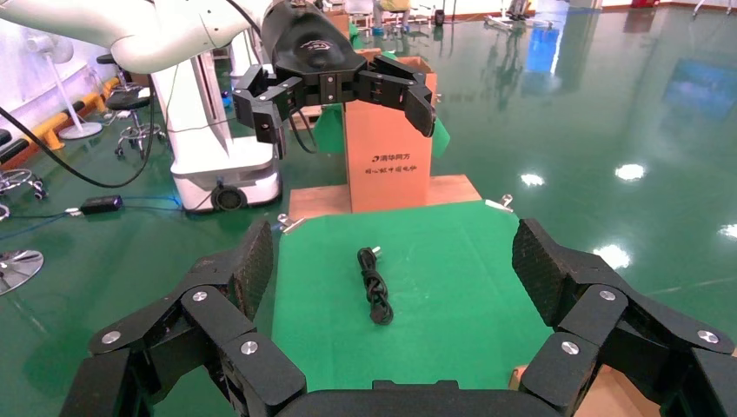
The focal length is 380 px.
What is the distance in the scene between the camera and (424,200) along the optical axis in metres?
1.88

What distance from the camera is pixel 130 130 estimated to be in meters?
3.07

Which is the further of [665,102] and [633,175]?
[665,102]

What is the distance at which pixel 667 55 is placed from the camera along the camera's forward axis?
4062 millimetres

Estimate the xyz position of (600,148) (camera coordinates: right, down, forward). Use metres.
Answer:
(1.487, -0.413, 2.433)

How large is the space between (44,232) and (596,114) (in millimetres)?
3731

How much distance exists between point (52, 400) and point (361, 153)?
145.3cm

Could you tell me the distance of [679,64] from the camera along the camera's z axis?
12.459 feet

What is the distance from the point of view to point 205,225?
6.876 feet

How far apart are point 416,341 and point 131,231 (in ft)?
6.53

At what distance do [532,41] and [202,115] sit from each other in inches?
170.08

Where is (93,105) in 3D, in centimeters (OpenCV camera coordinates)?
(-266.4, -103.0, 360.1)

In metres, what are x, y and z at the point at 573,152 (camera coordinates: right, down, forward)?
(1.288, -0.385, 2.402)

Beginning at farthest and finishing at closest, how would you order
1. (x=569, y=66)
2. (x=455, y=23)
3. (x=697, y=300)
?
(x=455, y=23), (x=569, y=66), (x=697, y=300)

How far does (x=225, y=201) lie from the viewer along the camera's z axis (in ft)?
7.04

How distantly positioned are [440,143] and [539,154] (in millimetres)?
932

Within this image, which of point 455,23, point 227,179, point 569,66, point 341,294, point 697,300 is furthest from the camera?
point 455,23

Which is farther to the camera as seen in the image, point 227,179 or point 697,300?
point 227,179

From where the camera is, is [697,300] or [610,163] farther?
[610,163]

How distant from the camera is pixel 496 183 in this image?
2.13m

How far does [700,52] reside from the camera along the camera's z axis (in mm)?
4103

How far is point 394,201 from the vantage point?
1867mm

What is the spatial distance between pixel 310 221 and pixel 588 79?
360.5 centimetres
